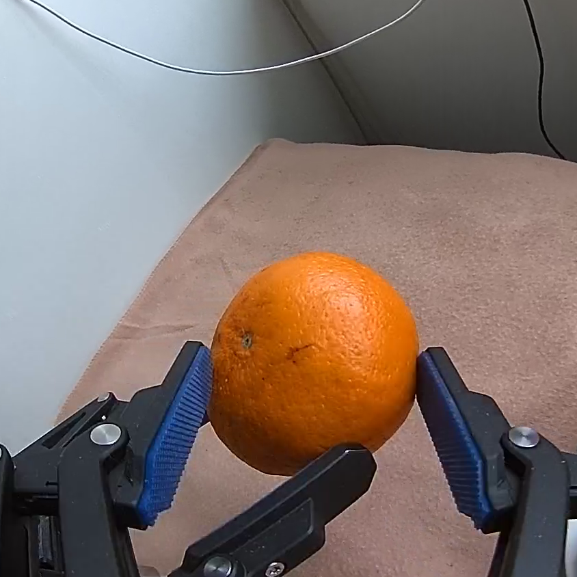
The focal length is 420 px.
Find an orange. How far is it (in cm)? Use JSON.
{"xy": [316, 343], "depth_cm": 9.9}
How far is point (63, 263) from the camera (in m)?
0.32
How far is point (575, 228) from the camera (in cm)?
20.3
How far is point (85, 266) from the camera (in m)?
0.33
